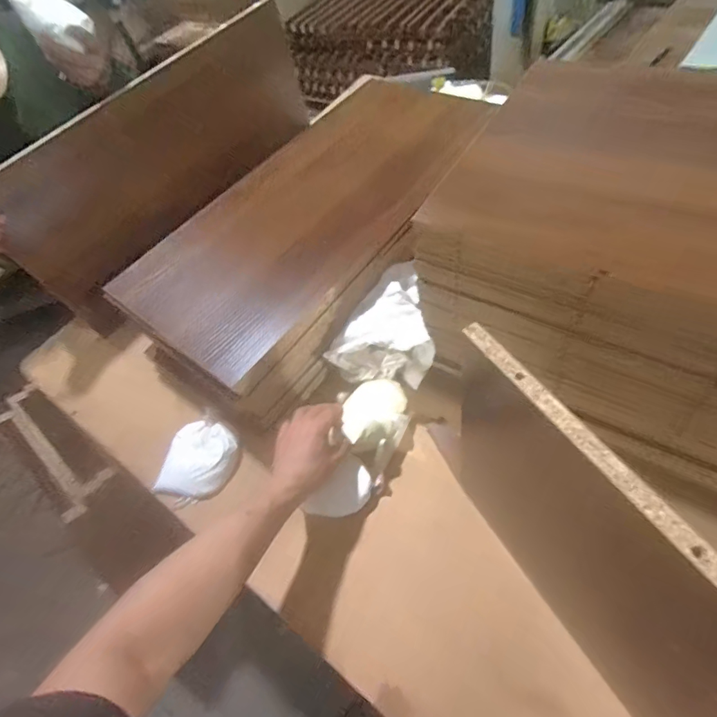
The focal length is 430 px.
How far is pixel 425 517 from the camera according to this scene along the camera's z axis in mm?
605

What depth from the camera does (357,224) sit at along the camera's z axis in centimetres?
68.4

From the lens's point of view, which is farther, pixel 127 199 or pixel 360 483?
pixel 127 199

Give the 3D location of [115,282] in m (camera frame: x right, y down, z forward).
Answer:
(-0.398, -0.124, 0.709)

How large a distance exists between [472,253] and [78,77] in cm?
76.3

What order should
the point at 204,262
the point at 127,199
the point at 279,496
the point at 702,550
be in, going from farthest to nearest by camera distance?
1. the point at 127,199
2. the point at 204,262
3. the point at 279,496
4. the point at 702,550

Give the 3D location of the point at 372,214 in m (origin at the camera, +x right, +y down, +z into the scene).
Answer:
(0.022, -0.229, 0.688)

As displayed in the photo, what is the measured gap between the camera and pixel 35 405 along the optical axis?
1073 mm

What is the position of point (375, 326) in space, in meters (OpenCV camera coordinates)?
(0.025, -0.046, 0.626)

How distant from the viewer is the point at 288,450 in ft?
1.831

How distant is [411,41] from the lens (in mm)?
2331

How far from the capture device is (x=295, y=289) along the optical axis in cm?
62.2

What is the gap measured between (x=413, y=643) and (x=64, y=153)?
918 millimetres

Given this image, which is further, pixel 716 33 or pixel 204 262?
pixel 716 33

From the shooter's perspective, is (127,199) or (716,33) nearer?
(127,199)

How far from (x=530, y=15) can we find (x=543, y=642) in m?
2.422

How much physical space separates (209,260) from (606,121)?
57.3cm

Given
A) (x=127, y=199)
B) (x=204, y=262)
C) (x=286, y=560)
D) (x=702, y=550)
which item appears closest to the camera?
(x=702, y=550)

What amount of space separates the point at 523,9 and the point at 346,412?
2.160 metres

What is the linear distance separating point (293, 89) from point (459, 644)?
117.0cm

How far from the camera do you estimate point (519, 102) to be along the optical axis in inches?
20.13

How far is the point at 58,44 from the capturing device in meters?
0.680

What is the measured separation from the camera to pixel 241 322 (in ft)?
1.987
